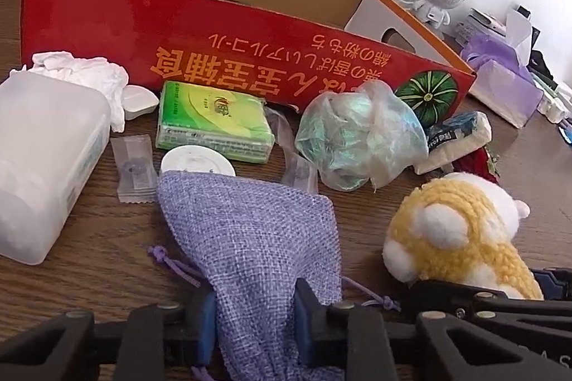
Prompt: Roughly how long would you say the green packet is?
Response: ~6.6 centimeters.

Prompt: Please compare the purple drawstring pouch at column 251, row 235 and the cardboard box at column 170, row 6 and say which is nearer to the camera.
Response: The purple drawstring pouch.

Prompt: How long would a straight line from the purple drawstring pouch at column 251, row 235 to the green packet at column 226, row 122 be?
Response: ~9.9 centimeters.

